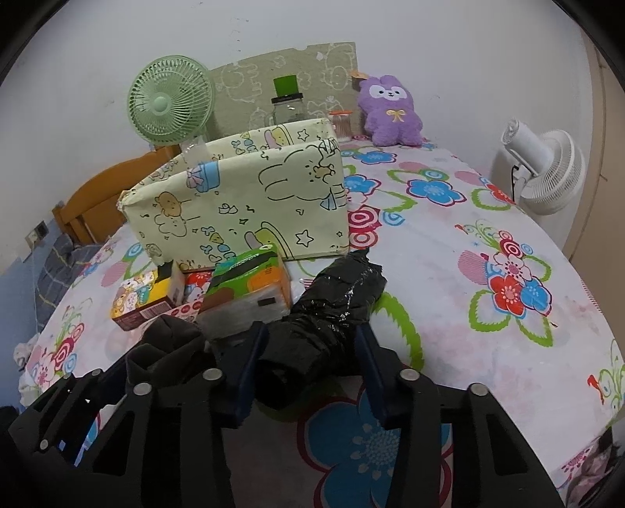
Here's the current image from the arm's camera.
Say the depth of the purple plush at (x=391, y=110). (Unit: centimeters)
42.3 centimeters
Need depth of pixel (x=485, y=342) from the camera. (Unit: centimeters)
11.7 centimeters
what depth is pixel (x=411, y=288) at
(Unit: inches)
6.4 inches
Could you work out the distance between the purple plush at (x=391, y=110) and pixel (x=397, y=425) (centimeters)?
55.6 centimeters
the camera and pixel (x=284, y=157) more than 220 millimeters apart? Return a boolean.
False
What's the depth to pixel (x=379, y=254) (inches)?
7.7 inches
